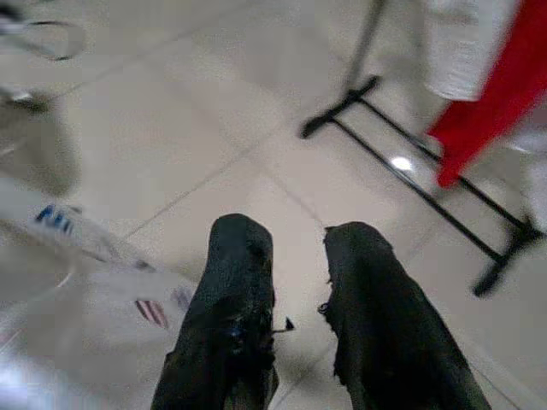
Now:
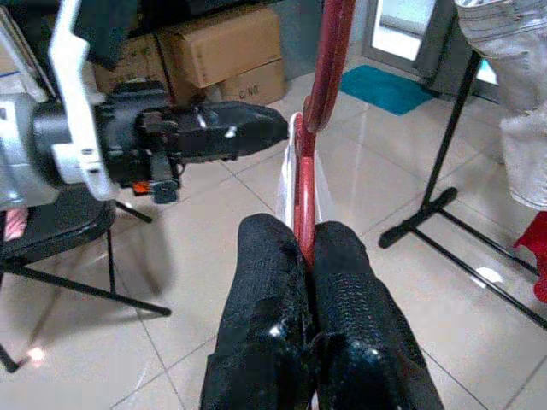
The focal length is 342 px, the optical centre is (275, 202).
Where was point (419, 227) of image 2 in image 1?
[339, 117]
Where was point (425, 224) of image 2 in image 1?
[345, 113]
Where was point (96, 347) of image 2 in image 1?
out of view
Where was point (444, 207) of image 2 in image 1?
[364, 96]
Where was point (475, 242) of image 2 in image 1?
[390, 132]
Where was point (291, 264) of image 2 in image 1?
on the gripper
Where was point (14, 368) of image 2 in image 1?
out of view
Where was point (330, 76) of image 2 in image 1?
out of view
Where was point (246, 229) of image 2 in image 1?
on the gripper
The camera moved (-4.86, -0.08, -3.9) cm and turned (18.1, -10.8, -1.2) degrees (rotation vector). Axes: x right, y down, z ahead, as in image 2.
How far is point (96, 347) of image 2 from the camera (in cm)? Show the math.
Match in image 1: out of view, so can't triangulate
Depth by eye ≈ 96.2 cm
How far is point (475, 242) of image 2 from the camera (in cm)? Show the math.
Match in image 1: (390, 132)
Lens distortion: small
With the camera's turn undone = (390, 132) rotated by (-18.1, 10.8, 1.2) degrees = (466, 244)
Shift in x = 466 − 475 = -9 px, too small to triangulate
Depth by eye ≈ 104.4 cm
